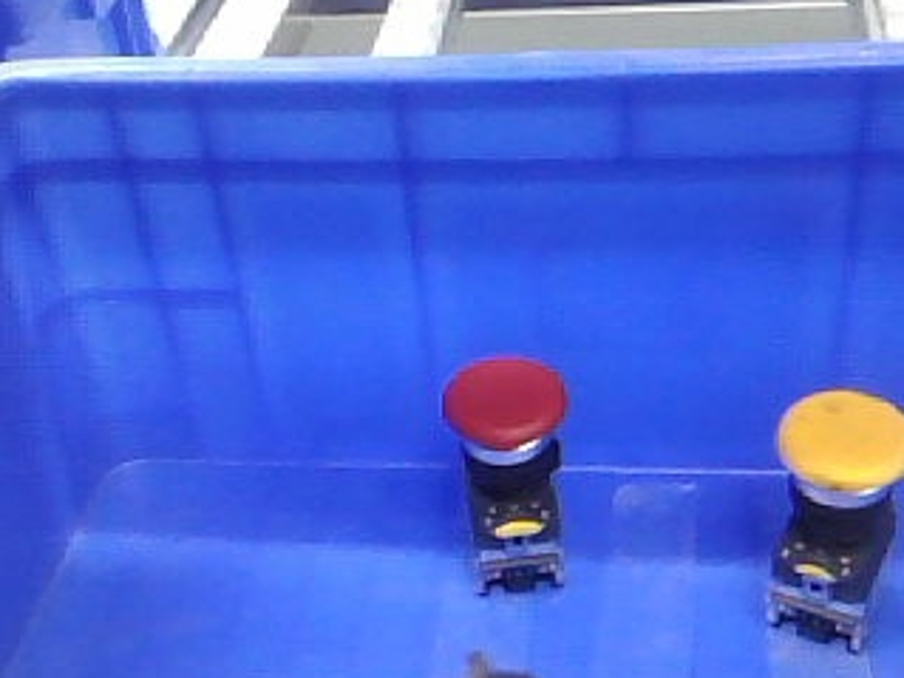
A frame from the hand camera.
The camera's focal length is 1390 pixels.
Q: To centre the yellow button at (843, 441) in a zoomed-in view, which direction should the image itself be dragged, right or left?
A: left
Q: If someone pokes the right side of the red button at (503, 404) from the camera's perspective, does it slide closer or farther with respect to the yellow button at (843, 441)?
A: farther
